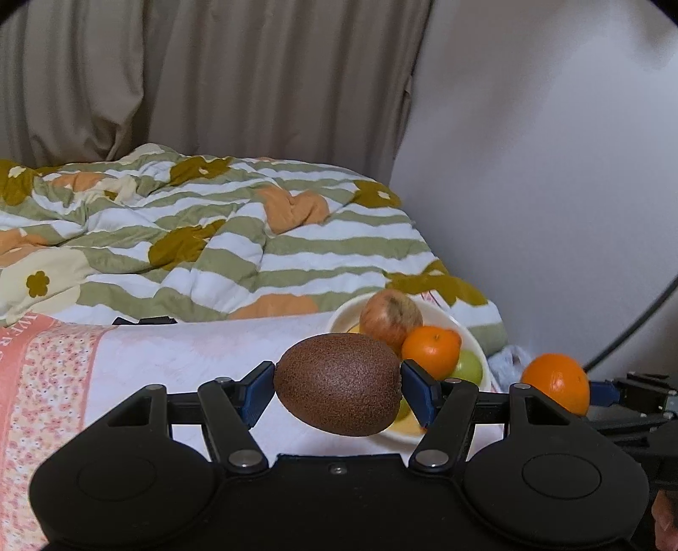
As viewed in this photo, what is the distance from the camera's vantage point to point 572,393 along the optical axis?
0.506ft

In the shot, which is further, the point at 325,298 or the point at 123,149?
the point at 123,149

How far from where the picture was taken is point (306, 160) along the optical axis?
1.364 m

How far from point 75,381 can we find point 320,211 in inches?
30.99

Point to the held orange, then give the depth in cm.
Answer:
[555,384], 16.5 cm

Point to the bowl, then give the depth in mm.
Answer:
(468, 335), 379 mm

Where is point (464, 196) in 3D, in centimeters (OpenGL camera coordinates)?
(41.3, 32.9, -95.4)

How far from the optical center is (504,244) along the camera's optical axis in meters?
0.823

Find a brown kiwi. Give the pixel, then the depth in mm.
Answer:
(339, 384), 134 mm

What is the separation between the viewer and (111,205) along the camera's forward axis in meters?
0.690

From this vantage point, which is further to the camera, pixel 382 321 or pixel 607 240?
pixel 607 240

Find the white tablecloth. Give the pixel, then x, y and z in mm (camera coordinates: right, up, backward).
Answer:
(191, 352), at (-159, -61, -311)

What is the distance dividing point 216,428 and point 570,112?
2.943ft

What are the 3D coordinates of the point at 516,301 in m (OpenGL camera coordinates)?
(0.501, -0.016, -0.798)

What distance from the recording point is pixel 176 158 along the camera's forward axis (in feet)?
3.268

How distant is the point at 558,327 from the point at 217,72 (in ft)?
4.742

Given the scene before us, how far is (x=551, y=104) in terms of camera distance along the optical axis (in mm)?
571

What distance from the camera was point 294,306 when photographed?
0.594 m

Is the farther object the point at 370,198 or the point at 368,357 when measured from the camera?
the point at 370,198

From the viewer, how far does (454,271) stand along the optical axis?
104.3cm

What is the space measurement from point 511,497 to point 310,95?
140.1 centimetres
